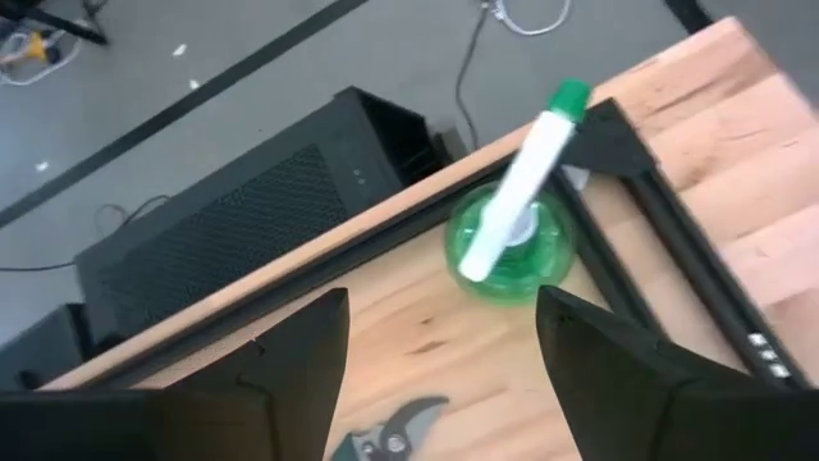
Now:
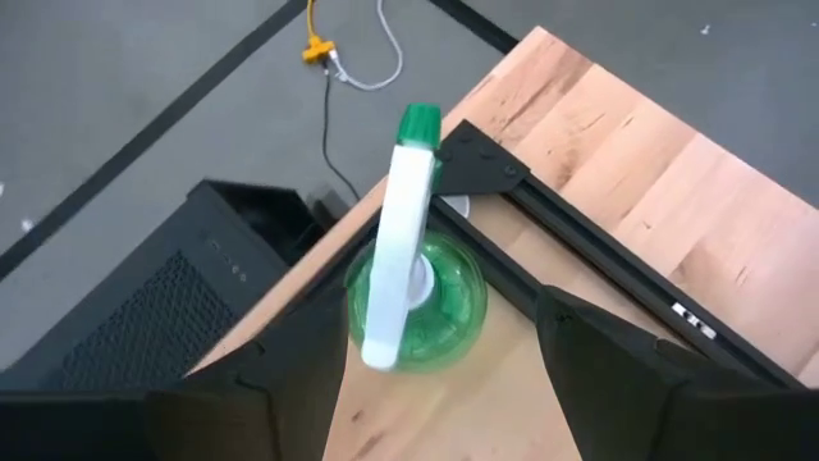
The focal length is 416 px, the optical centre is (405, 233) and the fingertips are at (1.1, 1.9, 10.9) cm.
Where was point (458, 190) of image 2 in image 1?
[582, 163]
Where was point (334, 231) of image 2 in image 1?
[453, 167]
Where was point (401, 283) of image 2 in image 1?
[508, 221]
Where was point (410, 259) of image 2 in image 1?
[522, 204]
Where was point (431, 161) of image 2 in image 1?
[570, 133]
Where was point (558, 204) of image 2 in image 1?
[673, 204]
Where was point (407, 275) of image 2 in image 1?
[514, 220]
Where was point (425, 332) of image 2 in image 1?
[510, 272]
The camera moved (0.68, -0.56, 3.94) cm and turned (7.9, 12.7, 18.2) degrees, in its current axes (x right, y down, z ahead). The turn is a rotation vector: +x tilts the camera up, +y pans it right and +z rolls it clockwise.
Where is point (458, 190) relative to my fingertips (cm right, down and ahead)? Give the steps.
In image 1: (582, 163)
Lens distortion: small
Without the rotation = (582, 163) rotated by (-7.9, -12.7, -18.2) degrees = (461, 189)
Disparity in x = 461 - 458 = 3 px, too small to triangulate
Depth by eye ≈ 28.6 cm
Right of the camera = (x - centre x) × depth / focal length = (458 - 405) × 28.6 / 416 = 3.6 cm
Down from the camera = (y - centre y) × depth / focal length = (190 - 233) × 28.6 / 416 = -3.0 cm
From the fingertips = (right, down, depth) - fingertips = (3.6, -3.0, 28.6) - (1.1, 1.9, 10.9) = (2.5, -4.9, 17.7) cm
Between the fingers? no
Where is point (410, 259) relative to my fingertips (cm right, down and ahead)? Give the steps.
In image 1: (522, 204)
Lens distortion: small
Without the rotation = (522, 204) rotated by (-7.9, -12.7, -18.2) degrees = (423, 241)
Disparity in y = 241 - 259 = -18 px
Pixels from centre = 241 - 233 = 8 px
Depth = (focal length × move down - pixels from centre × move ahead) / disparity = (416 × (-0.56) - 8 × 3.94) / (-18) = (-232.96 - 31.52) / (-18) = -264.48 / (-18) = 14.7 cm
Right of the camera = (x - centre x) × depth / focal length = (410 - 405) × 14.7 / 416 = 0.2 cm
Down from the camera = (y - centre y) × depth / focal length = (259 - 233) × 14.7 / 416 = 0.9 cm
From the fingertips = (right, down, depth) - fingertips = (0.2, 0.9, 14.7) - (1.1, 1.9, 10.9) = (-0.9, -1.0, 3.8) cm
Between the fingers? no
